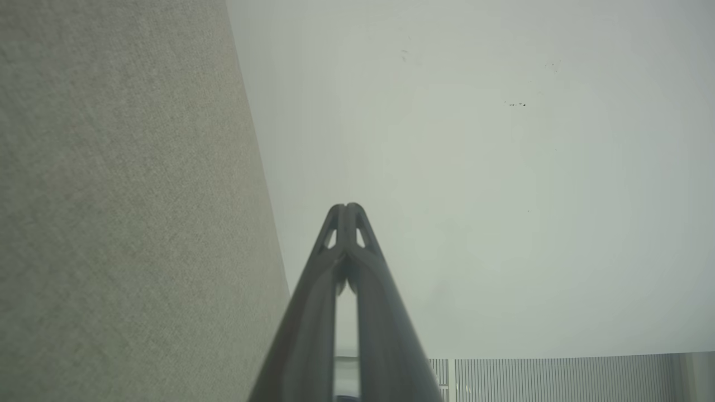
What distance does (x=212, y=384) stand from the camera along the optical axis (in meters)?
0.243

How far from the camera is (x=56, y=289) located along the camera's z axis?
118 millimetres
